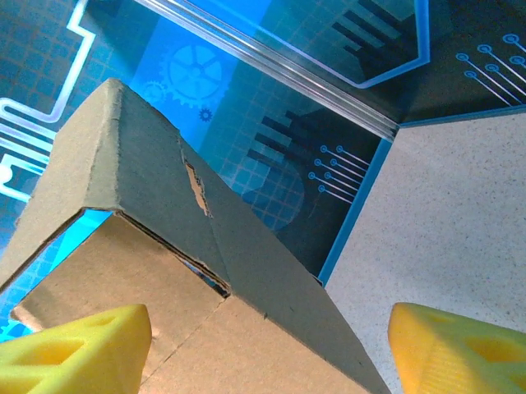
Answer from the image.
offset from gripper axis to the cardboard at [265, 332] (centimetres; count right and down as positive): -0.1, +2.8
